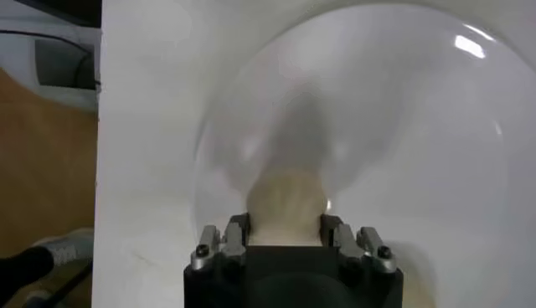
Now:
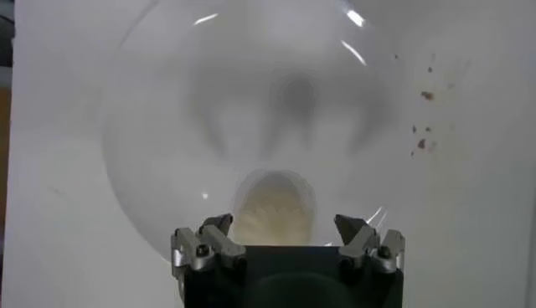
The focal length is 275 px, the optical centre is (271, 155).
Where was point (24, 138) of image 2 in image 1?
[109, 201]
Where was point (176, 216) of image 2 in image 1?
hidden
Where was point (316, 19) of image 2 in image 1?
[446, 60]
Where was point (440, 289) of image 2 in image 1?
out of view
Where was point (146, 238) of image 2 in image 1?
out of view
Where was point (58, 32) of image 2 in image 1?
[142, 84]
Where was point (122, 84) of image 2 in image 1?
[216, 147]
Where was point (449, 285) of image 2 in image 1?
out of view
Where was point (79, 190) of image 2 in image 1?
[165, 258]
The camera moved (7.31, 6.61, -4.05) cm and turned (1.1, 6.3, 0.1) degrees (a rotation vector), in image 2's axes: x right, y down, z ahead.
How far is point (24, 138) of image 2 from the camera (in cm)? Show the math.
Match in image 1: (109, 201)
Lens distortion: small
With the camera's turn undone = (109, 201) rotated by (-1.1, -6.3, -0.1) degrees = (65, 211)
Parallax in y = 211 - 138 = 73 px
Pixels from centre = 211 - 155 = 56 px
Depth = (focal length * move down - pixels from centre * move ahead) / parallax = (275 * 6.61 - 56 * (-4.05)) / 73 = (1817.75 - (-226.8)) / 73 = 2044.55 / 73 = 28.0 cm
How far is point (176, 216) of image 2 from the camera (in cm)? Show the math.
Match in image 1: hidden, so can't triangulate
Estimated depth: about 28.7 cm
